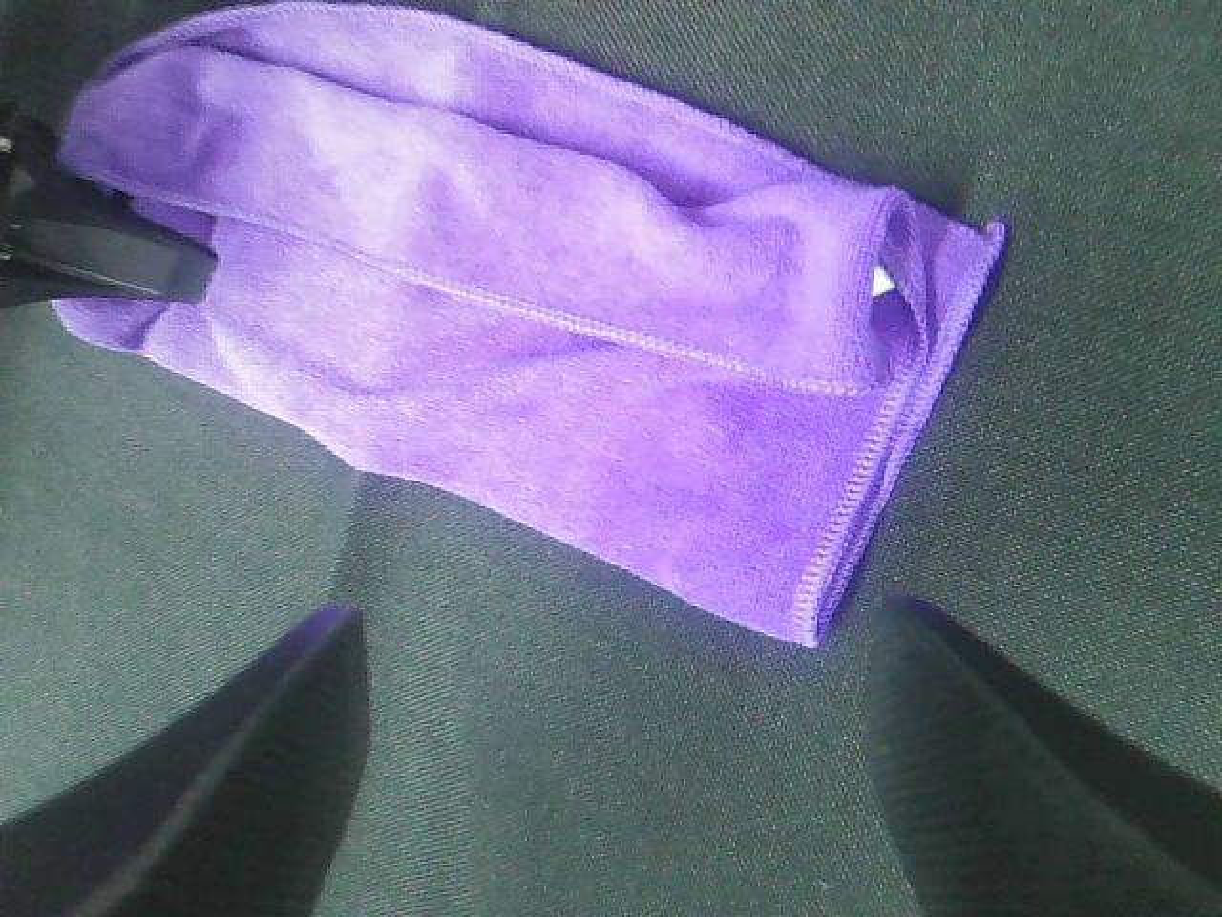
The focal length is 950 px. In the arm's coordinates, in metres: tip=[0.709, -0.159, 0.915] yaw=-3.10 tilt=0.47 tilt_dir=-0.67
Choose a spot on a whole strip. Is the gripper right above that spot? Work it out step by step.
Whole strip: at (571, 363)
Going straight down, the gripper lands at: (792, 510)
Error right in the image ≈ -0.063 m
Error up in the image ≈ 0.040 m
Image right, in the arm's axes = (cos(yaw), sin(yaw)) = (cos(-3.10), sin(-3.10)) = (-0.999, -0.042)
Image up, in the arm's axes = (-sin(yaw), cos(yaw)) = (0.042, -0.999)
Move = error right × image right + error up × image up = -0.063 × (-0.999, -0.042) + 0.040 × (0.042, -0.999) = (0.065, -0.037) m
New position = tip + move = (0.709, -0.159) + (0.065, -0.037) = (0.774, -0.196) m
Length of the move = √(0.065² + (-0.037)²) = 0.075 m
Lined up (within 0.02 m)? 0.075 ≥ 0.02, so no
